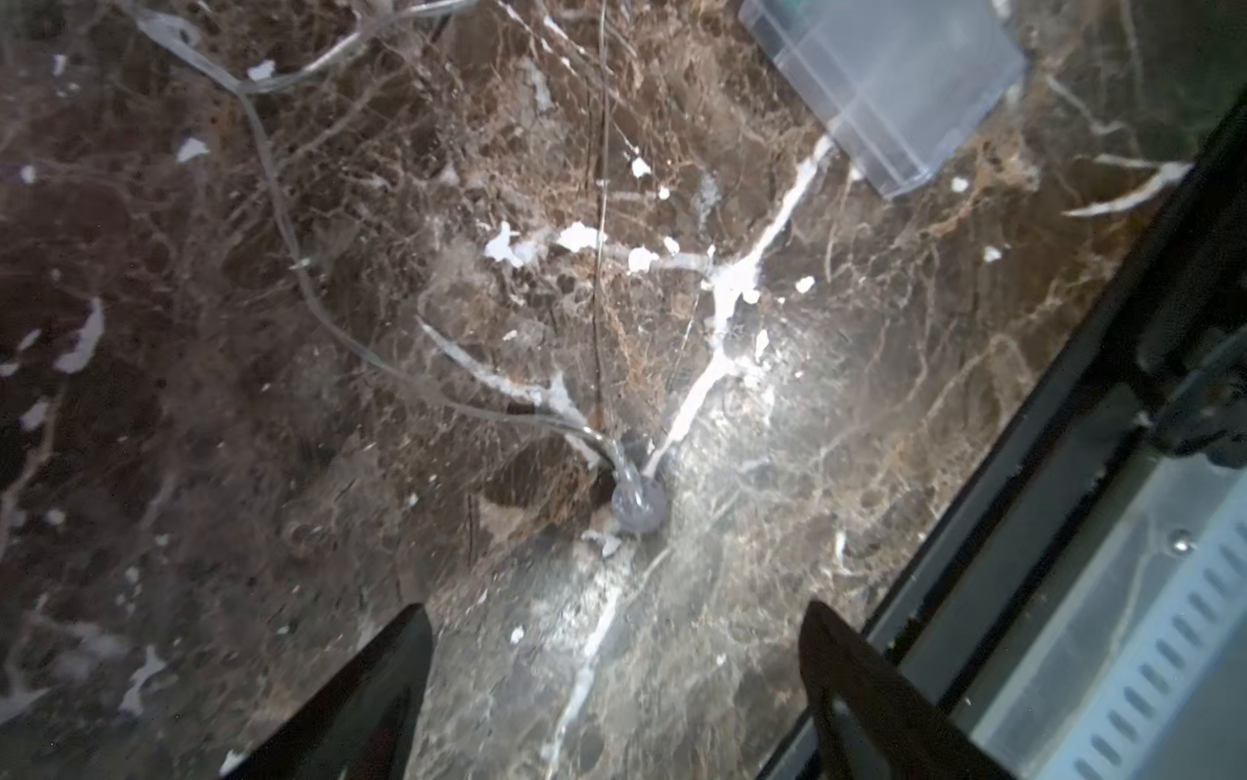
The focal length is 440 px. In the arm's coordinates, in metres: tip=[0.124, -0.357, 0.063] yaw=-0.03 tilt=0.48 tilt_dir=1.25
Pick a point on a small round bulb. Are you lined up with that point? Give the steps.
Small round bulb: pixel (638, 502)
Spot straight below the gripper: (591, 542)
Error right in the image ≈ 0.016 m
Error up in the image ≈ 0.012 m
Image right, in the arm's axes = (cos(yaw), sin(yaw)) = (cos(-0.03), sin(-0.03)) = (1.000, -0.030)
Image up, in the arm's axes = (-sin(yaw), cos(yaw)) = (0.030, 1.000)
Move = error right · image right + error up · image up = 0.016 · (1.000, -0.030) + 0.012 · (0.030, 1.000) = (0.016, 0.012) m
Target = tip + move = (0.124, -0.357) + (0.016, 0.012) = (0.140, -0.345) m
Length of the move = √(0.016² + 0.012²) = 0.02000 m
Lined up (within 0.02 m)? 0.02000 ≥ 0.02, so no
